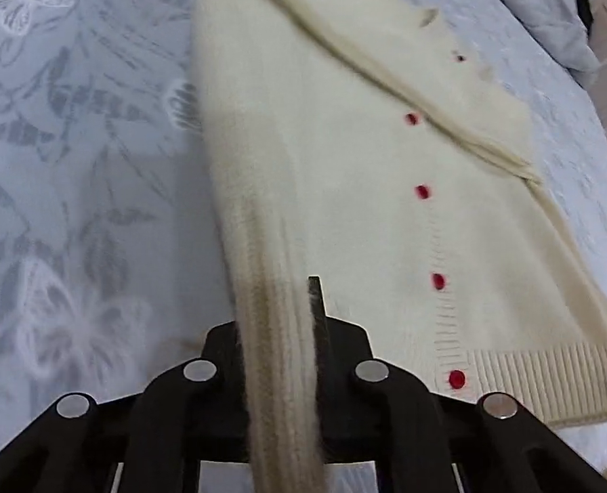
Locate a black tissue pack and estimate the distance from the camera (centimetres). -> Can't see any black tissue pack
Tell me the distance from the camera to the spot at pixel (38, 192). Use centimetres. Digits only. -> 18
Point to the cream knitted cardigan, then give the depth in centimetres. -> (356, 149), 29 cm
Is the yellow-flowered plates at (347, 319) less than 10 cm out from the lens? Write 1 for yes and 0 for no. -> Not in the image
